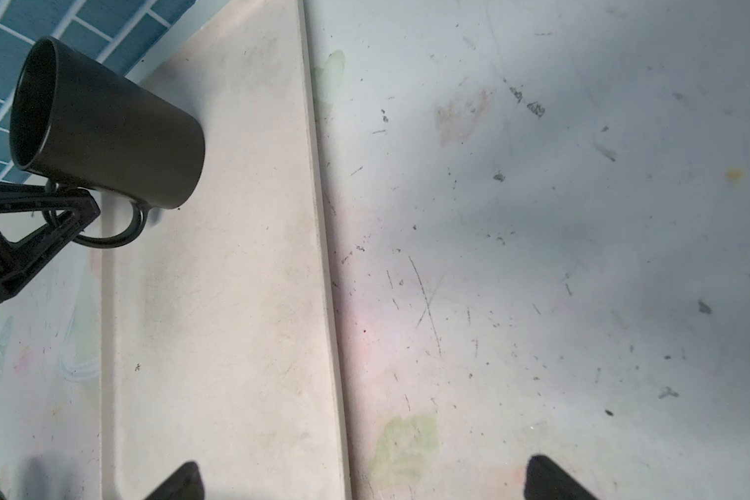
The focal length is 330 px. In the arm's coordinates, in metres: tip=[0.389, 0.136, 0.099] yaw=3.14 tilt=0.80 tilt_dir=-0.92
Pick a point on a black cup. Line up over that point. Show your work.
Black cup: at (96, 133)
Where the gripper would land: (448, 416)
Offset right in the image: about -0.199 m
Offset up in the image: about 0.161 m
Image right, in the arm's axes = (cos(yaw), sin(yaw)) = (cos(3.14), sin(3.14)) = (-1.000, 0.002)
Image up, in the arm's axes = (-sin(yaw), cos(yaw)) = (-0.002, -1.000)
Move = offset right * image right + offset up * image up = -0.199 * (-1.000, 0.002) + 0.161 * (-0.002, -1.000) = (0.199, -0.161) m
Target = tip + move = (0.389, 0.136) + (0.199, -0.161) = (0.588, -0.025) m
Distance to move = sqrt(0.199^2 + (-0.161)^2) = 0.256 m
Already lined up (within 0.02 m)? 0.256 >= 0.02, so no
